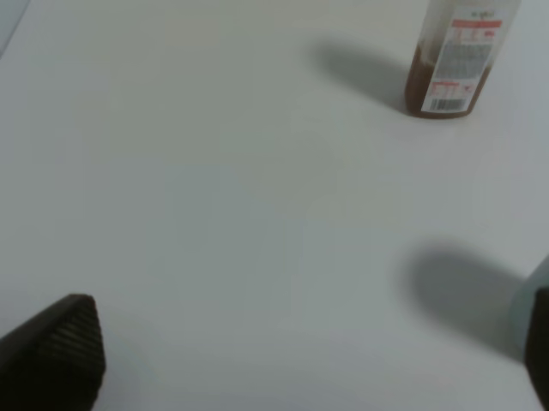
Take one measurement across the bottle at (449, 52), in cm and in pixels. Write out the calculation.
Actual size ≈ 6.0 cm
Edges: (417, 43), (492, 65)
Apparent size = √((492 − 417)² + (65 − 43)²) = 78 px
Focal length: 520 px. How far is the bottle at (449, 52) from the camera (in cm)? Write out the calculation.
Depth = focal length × actual size ÷ apparent size = 520 × 6.0 ÷ 78 = 40.0 cm
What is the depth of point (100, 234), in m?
0.377
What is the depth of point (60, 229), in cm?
38.0
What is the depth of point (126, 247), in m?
0.370
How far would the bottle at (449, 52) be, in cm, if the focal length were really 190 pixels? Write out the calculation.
Depth = focal length × actual size ÷ apparent size = 190 × 6.0 ÷ 78 = 14.6 cm
